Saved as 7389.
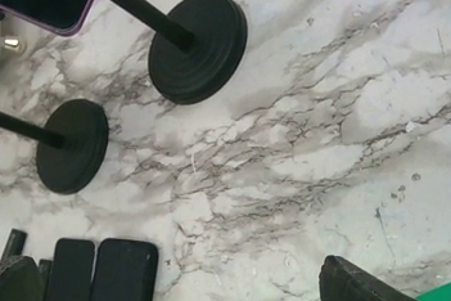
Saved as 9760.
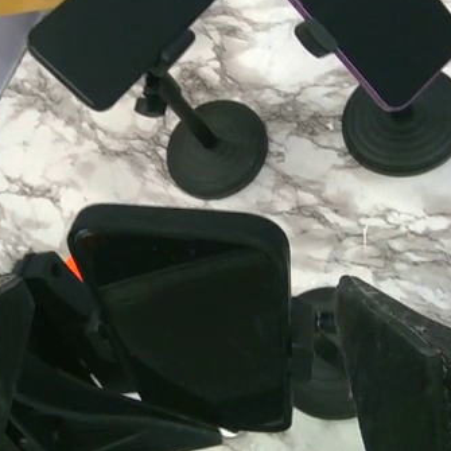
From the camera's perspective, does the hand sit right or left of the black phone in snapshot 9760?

right

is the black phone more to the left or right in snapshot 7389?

left

